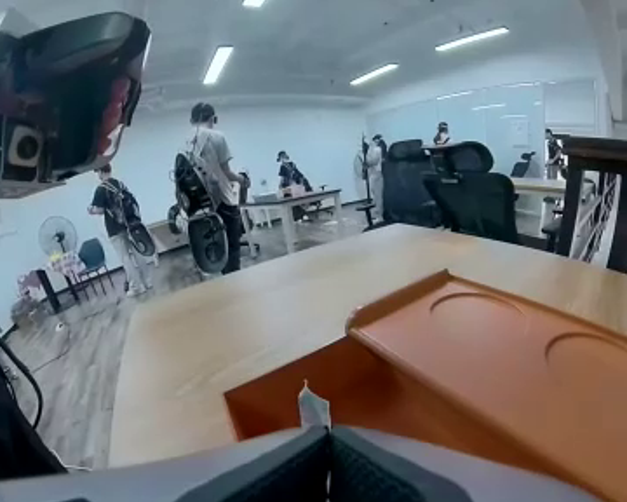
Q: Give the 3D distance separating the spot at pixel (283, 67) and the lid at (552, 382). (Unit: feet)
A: 20.3 feet.
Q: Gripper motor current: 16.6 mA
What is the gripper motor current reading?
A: 16.6 mA
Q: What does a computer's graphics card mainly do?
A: It produces the images that are shown on the screen.
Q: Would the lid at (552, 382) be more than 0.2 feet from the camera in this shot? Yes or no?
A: Yes.
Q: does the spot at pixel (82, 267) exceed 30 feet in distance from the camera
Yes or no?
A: No.
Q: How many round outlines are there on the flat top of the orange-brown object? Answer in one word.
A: Two
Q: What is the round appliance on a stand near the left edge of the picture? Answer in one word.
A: Fan
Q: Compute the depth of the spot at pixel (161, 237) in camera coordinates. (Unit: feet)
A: 15.3 feet.
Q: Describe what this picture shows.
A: A gripper's dark jaws are over a wooden table with an orange-brown box-like object on it, in a bright room where several people stand or sit in the background.
